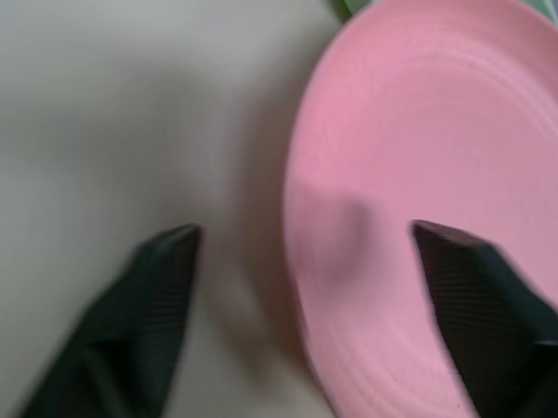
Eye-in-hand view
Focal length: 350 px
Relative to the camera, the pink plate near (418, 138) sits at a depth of 151 mm.
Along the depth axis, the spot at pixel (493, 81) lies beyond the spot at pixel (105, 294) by 110 mm.
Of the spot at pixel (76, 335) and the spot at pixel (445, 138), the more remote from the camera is the spot at pixel (445, 138).
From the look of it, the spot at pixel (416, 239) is 100 mm from the camera.
